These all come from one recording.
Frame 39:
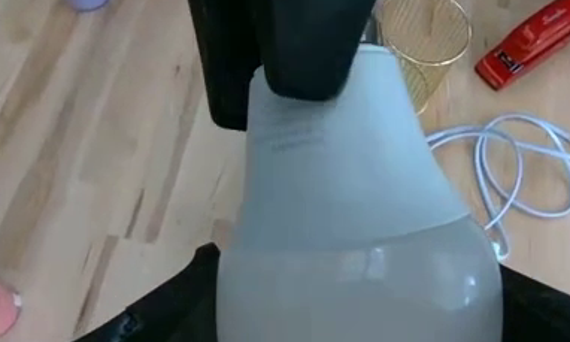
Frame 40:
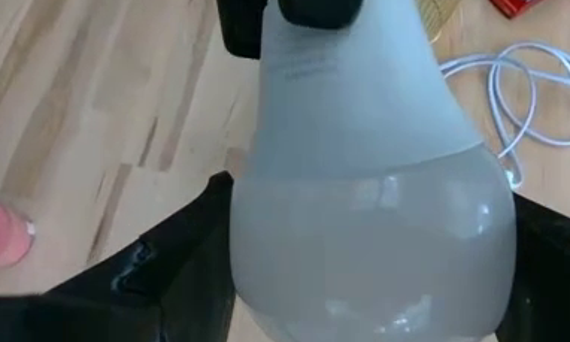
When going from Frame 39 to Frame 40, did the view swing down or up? Down
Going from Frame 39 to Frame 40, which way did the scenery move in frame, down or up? Up
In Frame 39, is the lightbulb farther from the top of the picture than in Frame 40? Yes
